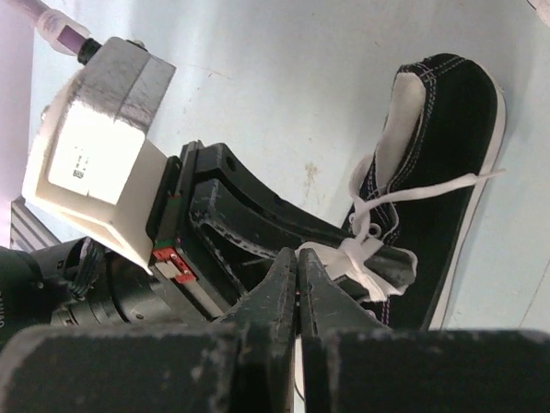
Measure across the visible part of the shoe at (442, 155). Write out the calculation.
Actual span ≈ 12.6 cm
Opposite edges: (368, 291), (487, 74)
Apparent span = sqrt((487 - 368)^2 + (291 - 74)^2) = 247 px
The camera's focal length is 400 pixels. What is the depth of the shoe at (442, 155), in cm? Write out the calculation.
Distance from the camera = focal length * actual span / apparent span = 400 * 12.6 / 247 = 20.4 cm
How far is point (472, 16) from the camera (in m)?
0.228
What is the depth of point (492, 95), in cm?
20.2
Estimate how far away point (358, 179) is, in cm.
23.0
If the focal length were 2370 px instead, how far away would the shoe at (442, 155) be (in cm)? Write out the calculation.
Distance from the camera = focal length * actual span / apparent span = 2370 * 12.6 / 247 = 120.9 cm
